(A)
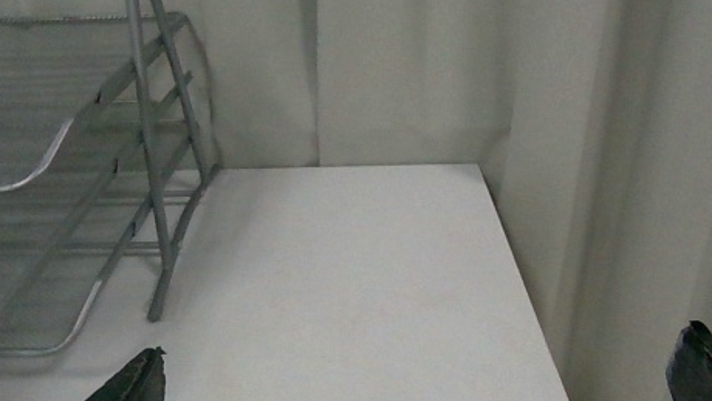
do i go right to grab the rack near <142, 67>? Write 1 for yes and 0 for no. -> 0
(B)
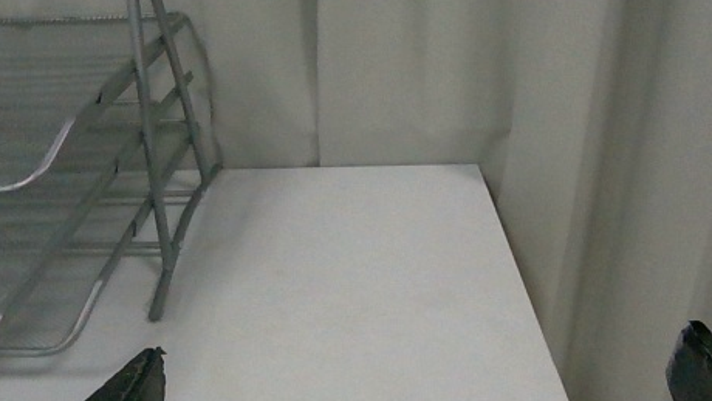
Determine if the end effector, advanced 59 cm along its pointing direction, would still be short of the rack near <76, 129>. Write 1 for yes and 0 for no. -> 0
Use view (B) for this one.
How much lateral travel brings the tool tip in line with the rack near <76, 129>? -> Left 17.8 cm
